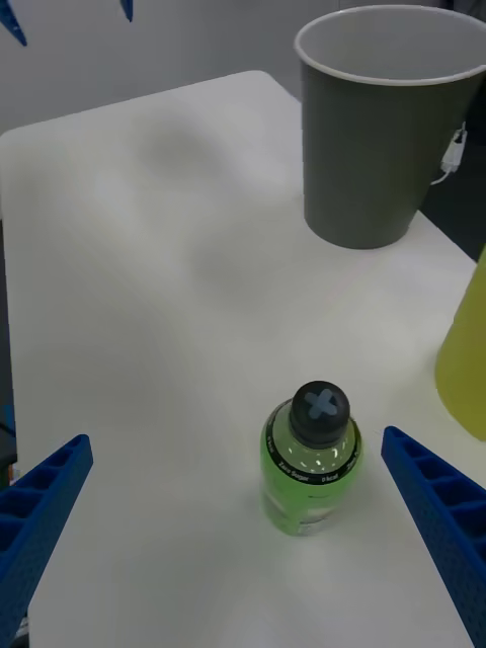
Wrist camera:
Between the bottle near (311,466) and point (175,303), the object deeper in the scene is point (175,303).
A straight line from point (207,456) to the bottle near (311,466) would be one hundred ninety-nine millimetres long.
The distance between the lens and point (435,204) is one thousand seven hundred six millimetres.
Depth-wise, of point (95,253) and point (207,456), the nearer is point (207,456).
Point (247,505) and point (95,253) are four hundred ten millimetres apart.
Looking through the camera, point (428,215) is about one thousand six hundred sixty-two millimetres away.
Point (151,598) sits three hundred twenty-five millimetres from the camera.
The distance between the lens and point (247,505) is three hundred sixty-eight millimetres.
